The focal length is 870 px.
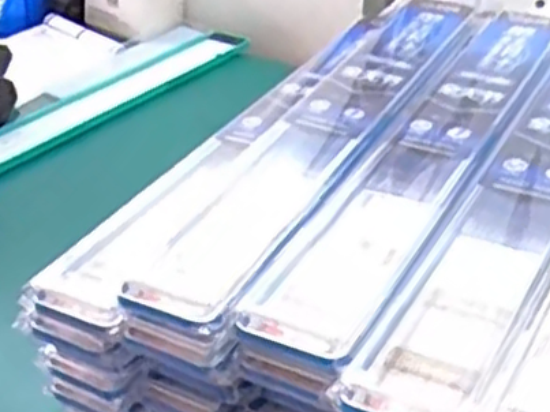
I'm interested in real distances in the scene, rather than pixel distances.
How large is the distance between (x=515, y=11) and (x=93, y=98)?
0.461 metres

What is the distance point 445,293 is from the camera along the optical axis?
0.430m

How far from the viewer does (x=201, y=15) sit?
1.162 metres

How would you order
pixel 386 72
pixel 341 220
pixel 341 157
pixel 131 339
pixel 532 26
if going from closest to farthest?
pixel 131 339 → pixel 341 220 → pixel 341 157 → pixel 386 72 → pixel 532 26

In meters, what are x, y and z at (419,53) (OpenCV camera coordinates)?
(0.107, -0.113, 0.656)

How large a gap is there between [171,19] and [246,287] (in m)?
0.781

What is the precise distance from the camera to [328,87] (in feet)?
1.982

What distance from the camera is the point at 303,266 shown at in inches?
17.28

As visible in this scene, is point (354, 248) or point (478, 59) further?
point (478, 59)

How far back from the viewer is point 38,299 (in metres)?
0.445

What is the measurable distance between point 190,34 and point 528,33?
51.4cm

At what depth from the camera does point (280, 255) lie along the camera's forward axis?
0.445 m

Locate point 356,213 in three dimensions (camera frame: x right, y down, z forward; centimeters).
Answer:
(4.4, 0.4, 47.7)

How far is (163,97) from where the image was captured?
3.199 feet

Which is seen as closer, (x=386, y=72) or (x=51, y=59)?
(x=386, y=72)

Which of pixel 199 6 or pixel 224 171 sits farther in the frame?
pixel 199 6

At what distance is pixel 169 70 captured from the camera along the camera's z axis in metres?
1.034

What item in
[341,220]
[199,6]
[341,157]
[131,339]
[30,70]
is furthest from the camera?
[199,6]

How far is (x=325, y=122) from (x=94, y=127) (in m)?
0.412

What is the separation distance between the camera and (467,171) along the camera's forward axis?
510mm

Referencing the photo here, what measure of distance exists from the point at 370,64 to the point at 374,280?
252 mm

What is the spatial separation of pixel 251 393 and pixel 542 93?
0.297 metres

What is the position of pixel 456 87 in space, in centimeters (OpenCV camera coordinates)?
(12.2, -7.9, 59.5)
